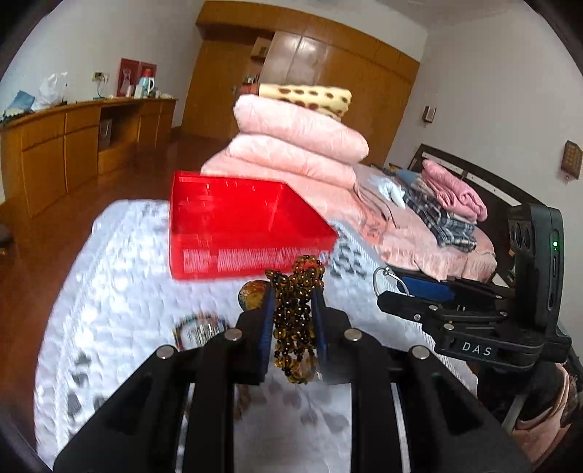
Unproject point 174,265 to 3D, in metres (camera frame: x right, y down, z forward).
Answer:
(-0.143, 0.032, 0.242)

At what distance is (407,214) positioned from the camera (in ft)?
3.527

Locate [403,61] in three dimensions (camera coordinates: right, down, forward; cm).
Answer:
(179.0, -287.6, 242.2)

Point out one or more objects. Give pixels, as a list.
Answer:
- brown beaded necklace (296,320)
- bangle (386,280)

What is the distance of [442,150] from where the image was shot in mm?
2018

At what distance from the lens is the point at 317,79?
266.9 centimetres

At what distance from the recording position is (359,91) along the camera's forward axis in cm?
276.0

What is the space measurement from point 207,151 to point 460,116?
3117mm

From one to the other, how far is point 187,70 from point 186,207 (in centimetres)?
384.0

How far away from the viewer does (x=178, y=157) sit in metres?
2.114

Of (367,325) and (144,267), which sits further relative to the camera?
(367,325)

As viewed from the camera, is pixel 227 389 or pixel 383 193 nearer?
pixel 227 389

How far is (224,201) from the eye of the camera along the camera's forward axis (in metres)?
0.454

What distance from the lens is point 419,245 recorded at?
0.965 metres

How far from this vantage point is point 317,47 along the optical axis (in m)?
2.379

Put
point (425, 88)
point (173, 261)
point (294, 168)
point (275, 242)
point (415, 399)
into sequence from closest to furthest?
point (415, 399) → point (173, 261) → point (275, 242) → point (294, 168) → point (425, 88)

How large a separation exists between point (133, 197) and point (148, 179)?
0.336 meters

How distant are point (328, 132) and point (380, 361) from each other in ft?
3.253
